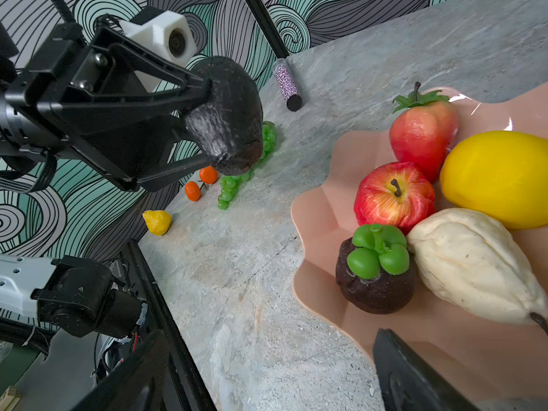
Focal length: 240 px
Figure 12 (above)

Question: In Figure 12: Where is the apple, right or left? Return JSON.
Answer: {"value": "right"}

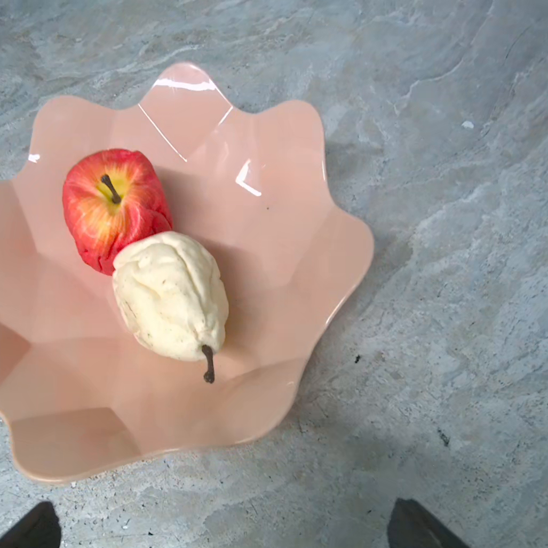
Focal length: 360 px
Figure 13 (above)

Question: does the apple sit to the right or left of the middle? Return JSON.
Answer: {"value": "left"}

